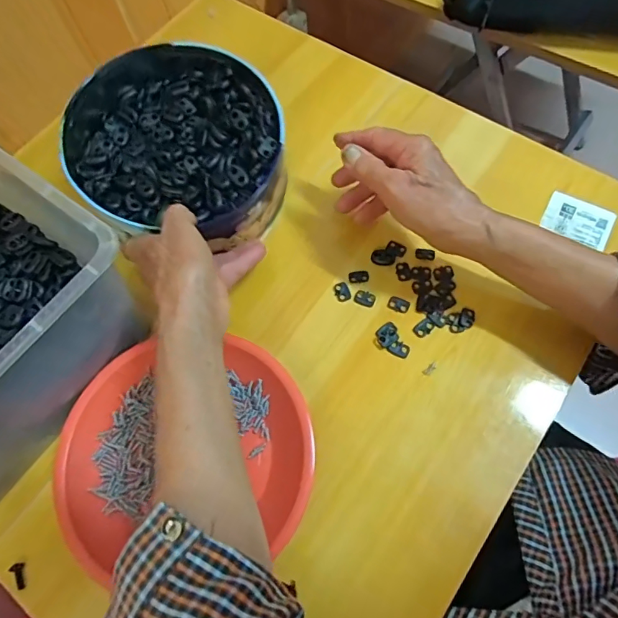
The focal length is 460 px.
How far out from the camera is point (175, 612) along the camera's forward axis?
0.225 meters

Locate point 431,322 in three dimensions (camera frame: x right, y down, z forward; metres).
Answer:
(0.107, 0.012, 0.405)

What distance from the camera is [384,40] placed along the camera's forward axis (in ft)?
3.394

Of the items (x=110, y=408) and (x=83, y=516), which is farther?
(x=110, y=408)

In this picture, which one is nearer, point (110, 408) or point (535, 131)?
point (110, 408)

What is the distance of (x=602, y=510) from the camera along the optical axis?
36.3 centimetres

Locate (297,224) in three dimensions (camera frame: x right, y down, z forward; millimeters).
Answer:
(-11, -83, 453)

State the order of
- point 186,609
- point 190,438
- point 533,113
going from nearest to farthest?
point 186,609, point 190,438, point 533,113

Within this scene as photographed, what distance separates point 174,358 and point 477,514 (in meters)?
0.263

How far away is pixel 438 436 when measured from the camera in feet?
1.249

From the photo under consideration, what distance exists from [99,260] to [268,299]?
0.574ft

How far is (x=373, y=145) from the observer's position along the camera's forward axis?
37.5 centimetres

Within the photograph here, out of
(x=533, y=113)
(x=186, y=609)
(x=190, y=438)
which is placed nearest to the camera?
(x=186, y=609)

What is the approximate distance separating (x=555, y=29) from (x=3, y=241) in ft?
2.025

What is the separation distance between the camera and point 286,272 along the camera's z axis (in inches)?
17.33

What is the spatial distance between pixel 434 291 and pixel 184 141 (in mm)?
270

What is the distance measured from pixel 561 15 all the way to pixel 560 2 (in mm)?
13

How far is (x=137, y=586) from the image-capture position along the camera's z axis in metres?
0.236

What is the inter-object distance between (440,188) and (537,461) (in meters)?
0.253

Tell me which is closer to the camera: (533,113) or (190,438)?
(190,438)

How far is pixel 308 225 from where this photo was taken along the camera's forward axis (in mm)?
453

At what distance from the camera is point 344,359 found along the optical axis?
1.315 feet

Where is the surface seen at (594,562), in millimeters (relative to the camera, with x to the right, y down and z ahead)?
(206, 183, 333)
